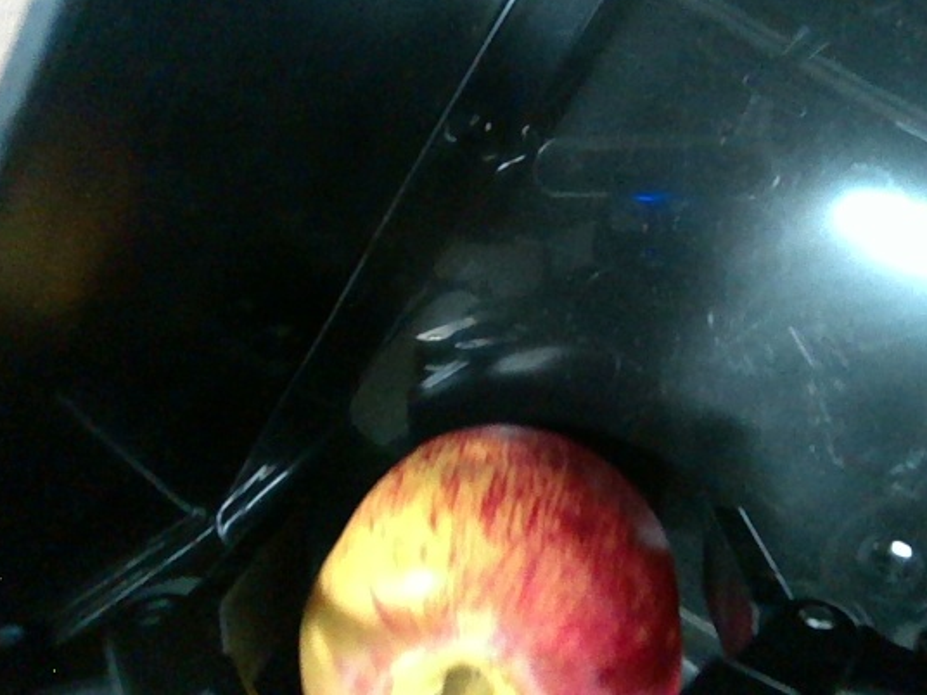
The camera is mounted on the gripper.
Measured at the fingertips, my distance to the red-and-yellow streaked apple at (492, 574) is 2.3in.
